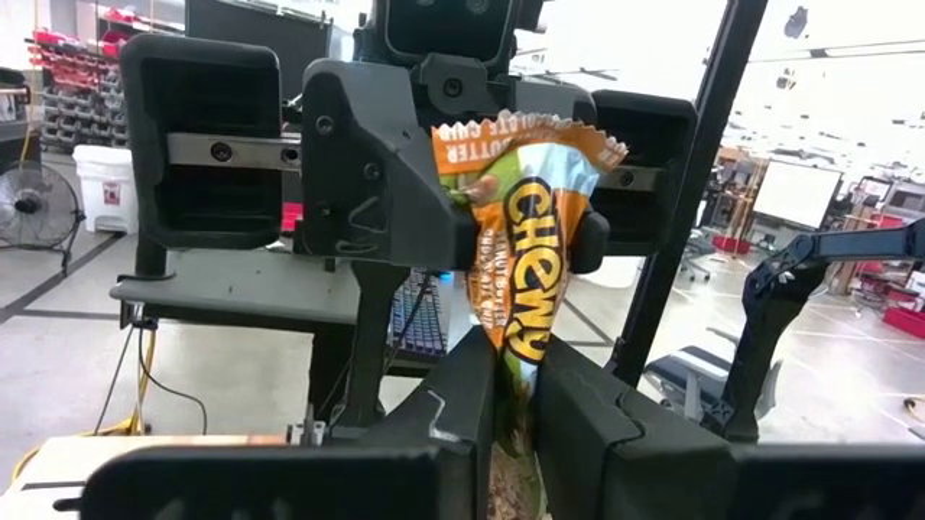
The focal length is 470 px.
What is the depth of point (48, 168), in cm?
289.1
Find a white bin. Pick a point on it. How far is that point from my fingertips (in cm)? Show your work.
Where the fingertips would meet: pixel (510, 346), depth ≈ 11.0 cm
White bin: pixel (104, 163), depth ≈ 322.8 cm
Forward = object depth - fingertip depth = 322.8 - 11.0 = 311.8 cm
Right of the fingertips ≈ -253.4 cm
Down from the fingertips ≈ -71.9 cm
Distance = √(forward² + right² + down²) = √(311.8² + (-253.4)² + (-71.9)²) = 408.2 cm
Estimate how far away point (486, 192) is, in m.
0.087
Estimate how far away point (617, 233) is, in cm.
18.4
